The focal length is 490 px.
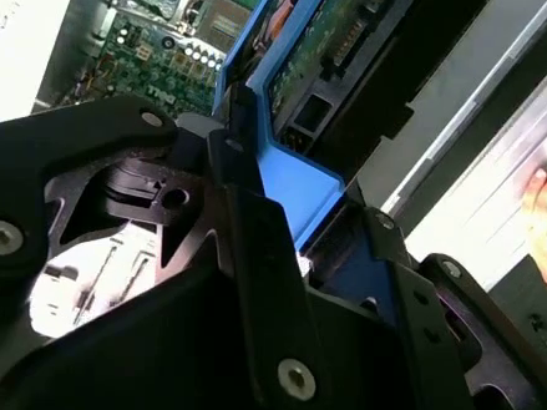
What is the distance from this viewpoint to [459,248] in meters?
0.581

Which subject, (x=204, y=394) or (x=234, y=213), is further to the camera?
(x=234, y=213)

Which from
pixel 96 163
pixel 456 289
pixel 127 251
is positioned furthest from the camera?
pixel 127 251

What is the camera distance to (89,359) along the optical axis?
6.2 centimetres

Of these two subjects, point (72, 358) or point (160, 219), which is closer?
point (72, 358)

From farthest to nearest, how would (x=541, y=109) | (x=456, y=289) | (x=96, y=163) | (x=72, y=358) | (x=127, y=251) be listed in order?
(x=127, y=251) > (x=541, y=109) > (x=456, y=289) > (x=96, y=163) > (x=72, y=358)

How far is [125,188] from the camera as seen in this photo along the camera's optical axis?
103 millimetres

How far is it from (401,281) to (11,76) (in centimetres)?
27.5

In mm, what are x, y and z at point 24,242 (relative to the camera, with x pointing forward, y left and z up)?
(67, 35, -5)

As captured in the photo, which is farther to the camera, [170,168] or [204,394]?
[170,168]

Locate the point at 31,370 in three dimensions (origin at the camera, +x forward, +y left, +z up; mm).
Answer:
(58, 29, -20)

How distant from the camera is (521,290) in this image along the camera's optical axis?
1.765 meters

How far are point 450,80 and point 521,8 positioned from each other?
0.069m

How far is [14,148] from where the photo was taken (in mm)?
79

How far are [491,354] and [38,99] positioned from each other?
291 mm

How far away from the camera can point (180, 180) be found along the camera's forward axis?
0.107m

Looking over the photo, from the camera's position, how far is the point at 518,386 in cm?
10.1

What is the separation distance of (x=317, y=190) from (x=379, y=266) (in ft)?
0.108

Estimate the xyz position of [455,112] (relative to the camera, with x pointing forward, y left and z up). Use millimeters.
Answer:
(307, -113, 57)

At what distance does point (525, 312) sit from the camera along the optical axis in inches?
71.91

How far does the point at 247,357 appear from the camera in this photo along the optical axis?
6.8 centimetres

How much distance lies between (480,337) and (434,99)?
0.289 metres

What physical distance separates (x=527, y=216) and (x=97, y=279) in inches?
18.77
